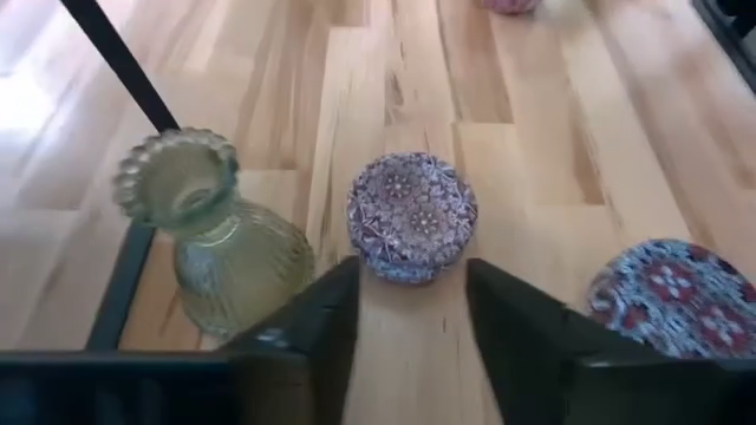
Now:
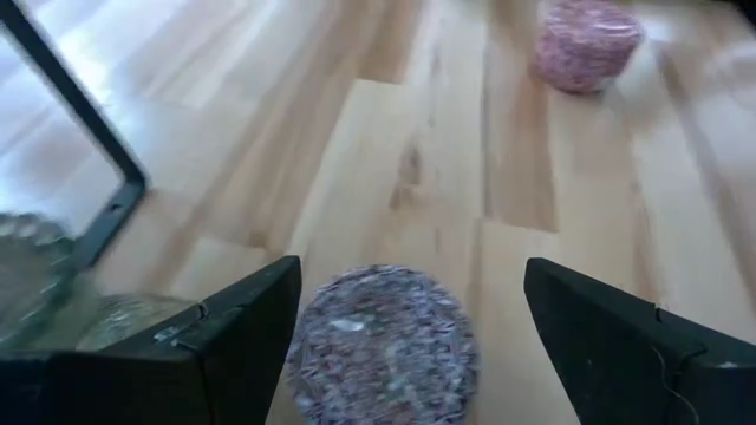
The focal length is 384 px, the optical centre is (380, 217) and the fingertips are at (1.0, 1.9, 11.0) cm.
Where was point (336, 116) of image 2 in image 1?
[322, 60]
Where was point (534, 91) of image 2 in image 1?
[480, 17]
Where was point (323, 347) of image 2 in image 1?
[373, 207]
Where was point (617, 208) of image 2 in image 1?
[555, 99]
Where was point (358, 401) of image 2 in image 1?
[404, 232]
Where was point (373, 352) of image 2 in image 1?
[406, 206]
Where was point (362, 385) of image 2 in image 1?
[404, 224]
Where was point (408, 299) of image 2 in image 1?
[421, 170]
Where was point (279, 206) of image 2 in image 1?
[297, 138]
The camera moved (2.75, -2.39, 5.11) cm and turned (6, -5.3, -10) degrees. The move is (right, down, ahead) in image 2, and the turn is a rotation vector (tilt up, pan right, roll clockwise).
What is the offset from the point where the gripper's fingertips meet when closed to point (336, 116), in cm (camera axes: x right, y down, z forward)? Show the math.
Match in image 1: (322, 60)
Lens distortion: small
Without the rotation = (322, 60) rotated by (-6, 5.3, 10) degrees = (383, 102)
Disparity in x = 383 - 336 = 47 px
Pixels from centre = 383 - 380 = 3 px
Depth = (focal length · move right - pixels from centre · move ahead) / disparity = (384 · 2.75 - 3 · 5.11) / 47 = (1056 - 15.33) / 47 = 1040.67 / 47 = 22.1 cm
Right of the camera = (x - centre x) · depth / focal length = (336 - 380) · 22.1 / 384 = -2.5 cm
Down from the camera = (y - centre y) · depth / focal length = (116 - 217) · 22.1 / 384 = -5.8 cm
From the fingertips = (right, down, depth) - fingertips = (-2.5, -5.8, 22.1) - (1.0, 1.9, 11.0) = (-3.5, -7.7, 11.1) cm
Would closing now pinch that exact spot? no
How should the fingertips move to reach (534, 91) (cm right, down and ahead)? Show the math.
Match in image 1: (480, 17)
Lens distortion: small
Without the rotation = (480, 17) rotated by (-6, 5.3, 10) degrees = (543, 83)
Disparity in x = 543 - 534 = 9 px, too small to triangulate
Estimated depth ≈ 24.1 cm
Right of the camera = (x - centre x) · depth / focal length = (534 - 380) · 24.1 / 384 = 9.7 cm
Down from the camera = (y - centre y) · depth / focal length = (91 - 217) · 24.1 / 384 = -7.9 cm
From the fingertips = (right, down, depth) - fingertips = (9.7, -7.9, 24.1) - (1.0, 1.9, 11.0) = (8.7, -9.8, 13.1) cm
Would closing now pinch that exact spot? no
